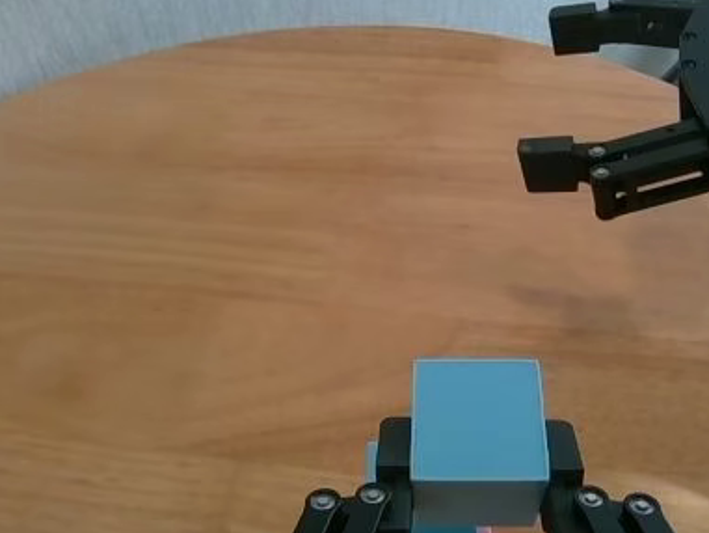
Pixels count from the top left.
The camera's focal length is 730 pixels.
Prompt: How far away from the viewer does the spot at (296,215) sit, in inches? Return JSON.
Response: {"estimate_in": 14.3}

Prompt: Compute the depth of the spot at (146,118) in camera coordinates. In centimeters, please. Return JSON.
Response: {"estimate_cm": 42.4}

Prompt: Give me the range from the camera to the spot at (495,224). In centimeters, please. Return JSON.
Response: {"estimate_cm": 34.5}

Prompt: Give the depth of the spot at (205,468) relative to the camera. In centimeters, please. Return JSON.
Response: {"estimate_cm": 27.6}

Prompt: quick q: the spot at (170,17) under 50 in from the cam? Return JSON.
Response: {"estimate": true}

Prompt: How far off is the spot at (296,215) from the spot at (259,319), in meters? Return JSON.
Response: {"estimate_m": 0.064}

